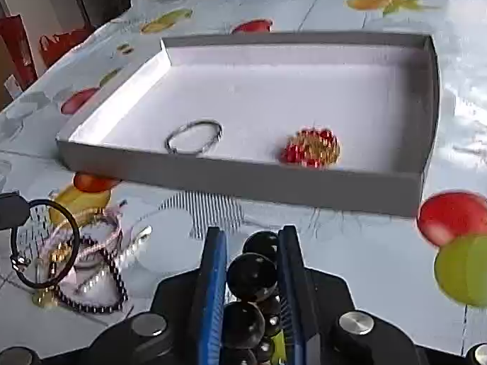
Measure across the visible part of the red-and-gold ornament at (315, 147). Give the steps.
Actual size: about 4.1 cm
Opposite edges: (284, 145), (340, 150)
Apparent size = sqrt((340 - 284)^2 + (150 - 145)^2) = 56 px
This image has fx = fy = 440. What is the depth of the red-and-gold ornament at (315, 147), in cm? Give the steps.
Depth = focal length * actual size / apparent size = 440 * 4.1 / 56 = 32.2 cm
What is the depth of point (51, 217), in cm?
32.5
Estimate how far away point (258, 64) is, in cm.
44.7
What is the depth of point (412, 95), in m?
0.351
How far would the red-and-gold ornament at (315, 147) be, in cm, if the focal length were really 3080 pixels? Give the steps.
Depth = focal length * actual size / apparent size = 3080 * 4.1 / 56 = 225.5 cm
